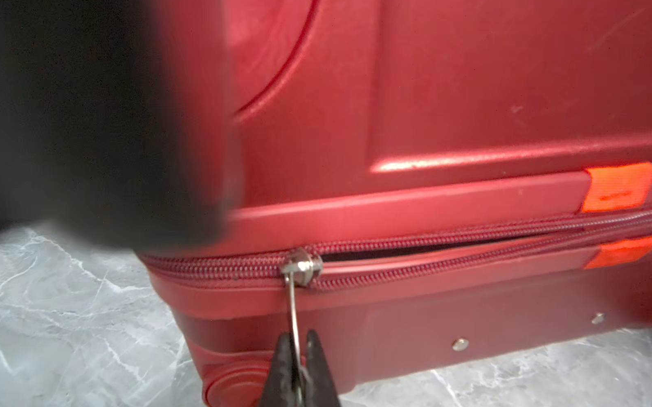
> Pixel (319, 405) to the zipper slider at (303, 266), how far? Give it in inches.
1.5 inches
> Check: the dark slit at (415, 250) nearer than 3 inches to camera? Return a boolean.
false
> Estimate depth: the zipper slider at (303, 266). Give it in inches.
3.7 inches
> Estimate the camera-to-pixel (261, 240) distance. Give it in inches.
3.6 inches
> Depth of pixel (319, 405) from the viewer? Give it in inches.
2.5 inches
